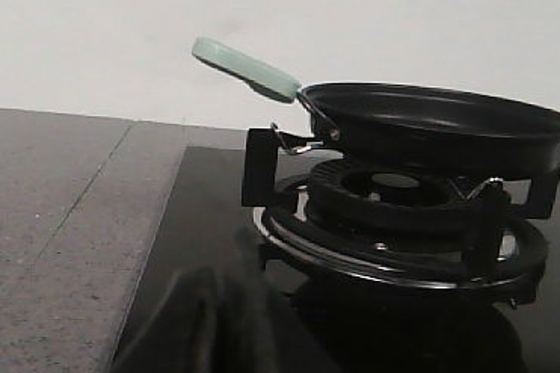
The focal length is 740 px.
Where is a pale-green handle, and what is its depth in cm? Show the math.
Position in the image: (270, 82)
Endpoints: (194, 47), (296, 93)
Span in pixels = √((296 - 194)² + (93 - 47)²) = 112 px
Real span ≈ 6.3 cm
Distance = focal length · real span / span in pixels = 740 · 6.3 / 112 = 41.6 cm
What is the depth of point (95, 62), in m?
0.735
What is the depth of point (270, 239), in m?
0.446
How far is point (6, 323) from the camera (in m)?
0.341
